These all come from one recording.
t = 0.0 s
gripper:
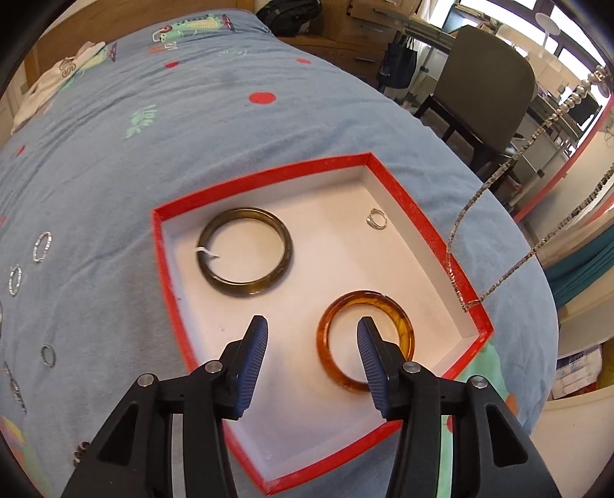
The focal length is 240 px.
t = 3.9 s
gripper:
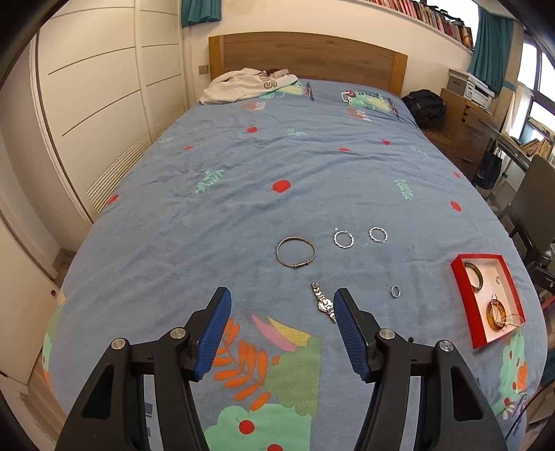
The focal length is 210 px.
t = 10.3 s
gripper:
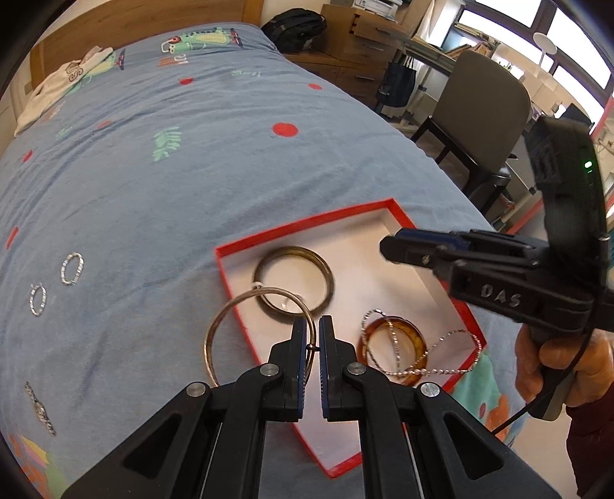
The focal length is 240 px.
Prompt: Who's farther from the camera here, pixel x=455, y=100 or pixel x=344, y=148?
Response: Pixel x=455, y=100

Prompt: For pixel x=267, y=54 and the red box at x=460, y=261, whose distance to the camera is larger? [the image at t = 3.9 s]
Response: Pixel x=267, y=54

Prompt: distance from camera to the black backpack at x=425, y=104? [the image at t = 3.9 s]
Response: 115.5 cm

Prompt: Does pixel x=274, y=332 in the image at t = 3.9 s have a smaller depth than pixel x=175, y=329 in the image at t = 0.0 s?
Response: No

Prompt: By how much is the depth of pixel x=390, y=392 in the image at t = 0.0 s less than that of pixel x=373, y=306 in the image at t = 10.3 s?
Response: 16.0 cm

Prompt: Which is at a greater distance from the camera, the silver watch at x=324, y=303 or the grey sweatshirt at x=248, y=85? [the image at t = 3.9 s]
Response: The grey sweatshirt

